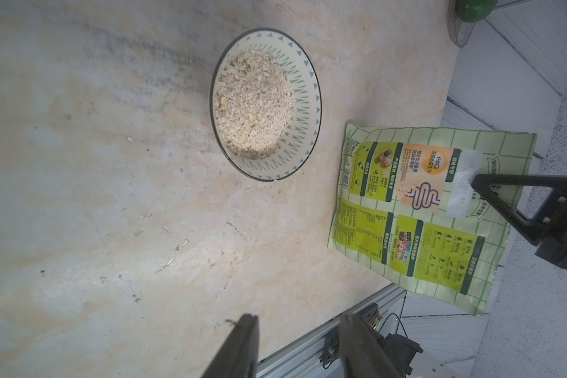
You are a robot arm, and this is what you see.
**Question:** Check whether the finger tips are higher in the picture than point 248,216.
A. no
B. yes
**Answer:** A. no

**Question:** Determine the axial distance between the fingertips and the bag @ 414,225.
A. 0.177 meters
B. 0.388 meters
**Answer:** A. 0.177 meters

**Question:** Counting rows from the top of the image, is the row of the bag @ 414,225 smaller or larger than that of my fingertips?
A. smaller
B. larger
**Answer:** A. smaller

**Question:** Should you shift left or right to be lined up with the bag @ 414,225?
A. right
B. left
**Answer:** A. right

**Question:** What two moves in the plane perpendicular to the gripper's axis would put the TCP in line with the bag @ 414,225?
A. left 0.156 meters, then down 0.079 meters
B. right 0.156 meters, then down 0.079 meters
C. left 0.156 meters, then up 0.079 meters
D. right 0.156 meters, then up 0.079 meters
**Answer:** B. right 0.156 meters, then down 0.079 meters

